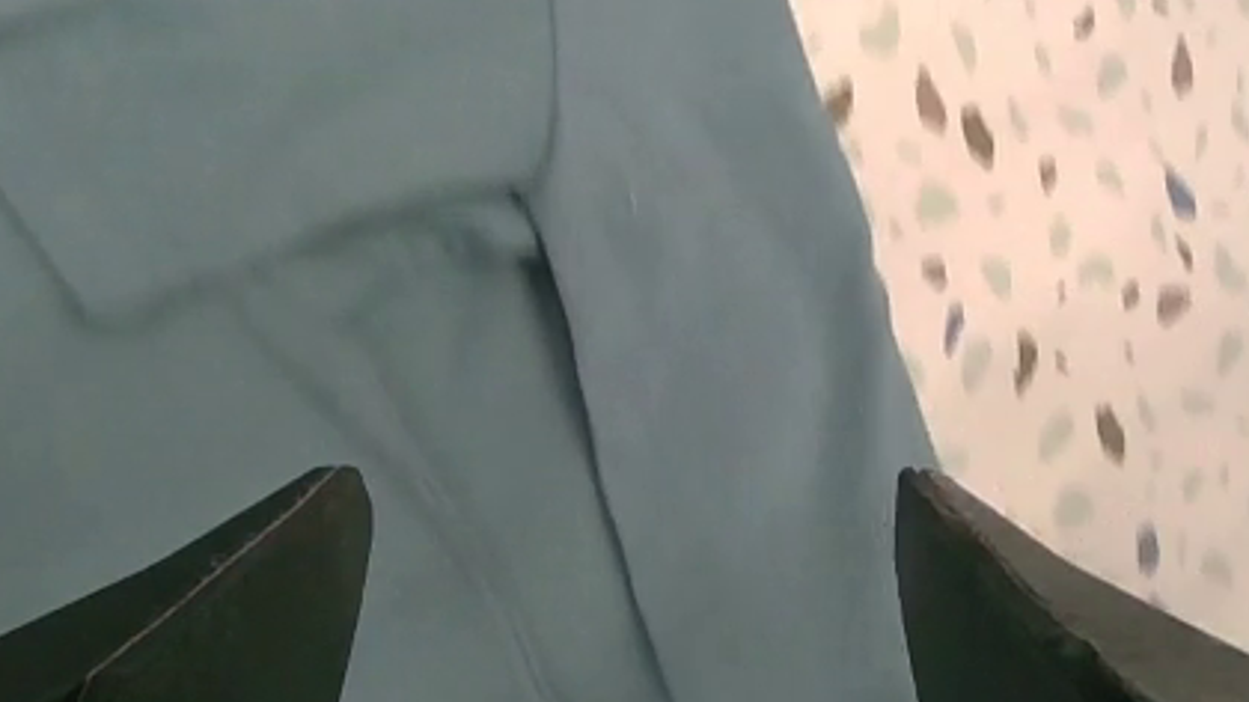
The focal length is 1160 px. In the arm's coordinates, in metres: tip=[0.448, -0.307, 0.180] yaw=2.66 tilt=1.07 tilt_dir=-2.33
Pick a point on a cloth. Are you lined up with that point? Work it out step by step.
Cloth: pixel (266, 66)
Going straight down, the gripper lands at: (362, 487)
Error right in the image ≈ -0.030 m
Error up in the image ≈ 0.107 m
Image right, in the arm's axes = (cos(yaw), sin(yaw)) = (cos(2.66), sin(2.66)) = (-0.886, 0.463)
Image up, in the arm's axes = (-sin(yaw), cos(yaw)) = (-0.463, -0.886)
Move = error right × image right + error up × image up = -0.030 × (-0.886, 0.463) + 0.107 × (-0.463, -0.886) = (-0.023, -0.109) m
Goal = tip + move = (0.448, -0.307) + (-0.023, -0.109) = (0.425, -0.416) m
Length of the move = √((-0.023)² + (-0.109)²) = 0.111 m
Lined up (within 0.02 m)? 0.111 ≥ 0.02, so no
